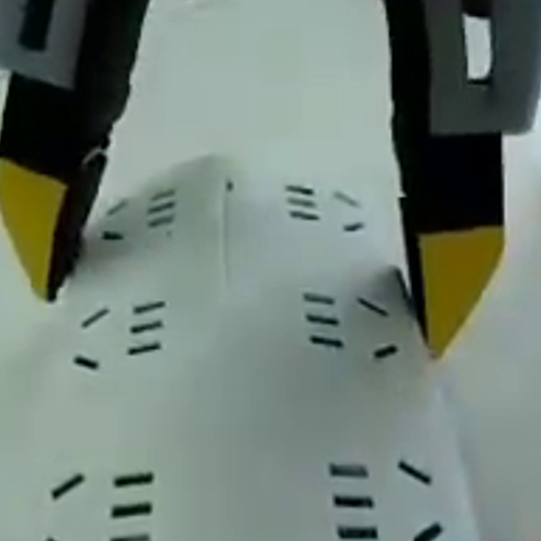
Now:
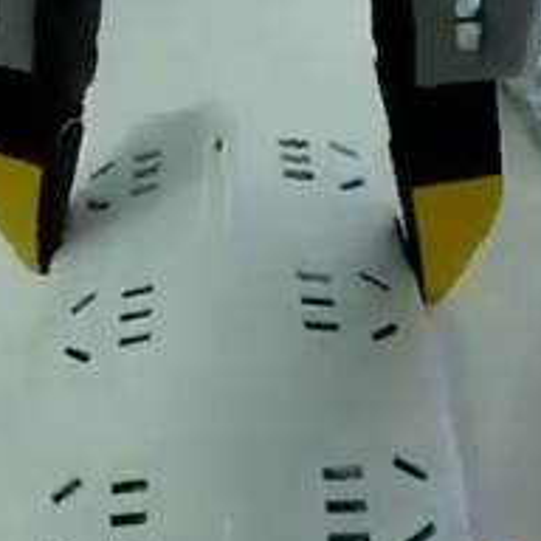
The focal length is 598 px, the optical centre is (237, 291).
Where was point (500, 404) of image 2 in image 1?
out of view
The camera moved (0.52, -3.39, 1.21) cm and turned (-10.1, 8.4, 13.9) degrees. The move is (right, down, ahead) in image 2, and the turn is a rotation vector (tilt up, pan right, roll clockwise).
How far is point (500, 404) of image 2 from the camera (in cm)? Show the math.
In image 1: out of view, so can't triangulate
Depth ≈ 13.9 cm
